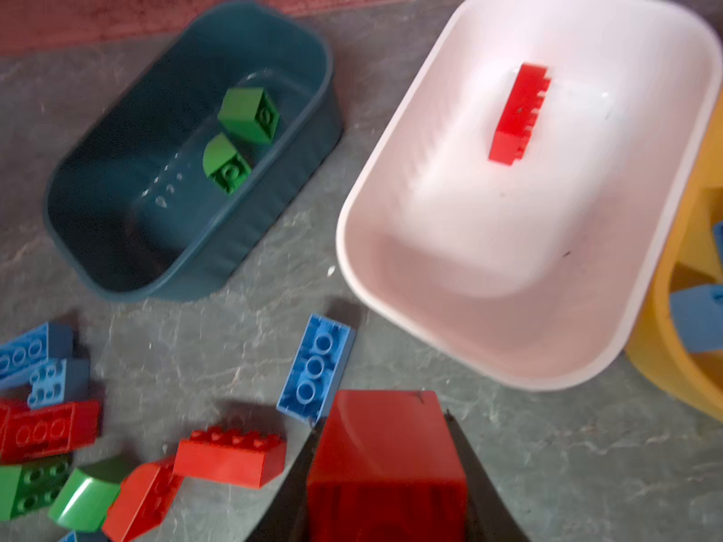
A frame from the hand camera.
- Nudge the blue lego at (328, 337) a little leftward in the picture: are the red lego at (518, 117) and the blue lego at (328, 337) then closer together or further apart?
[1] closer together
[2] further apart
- 2
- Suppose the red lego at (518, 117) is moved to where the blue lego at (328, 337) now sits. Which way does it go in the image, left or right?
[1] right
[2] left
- 2
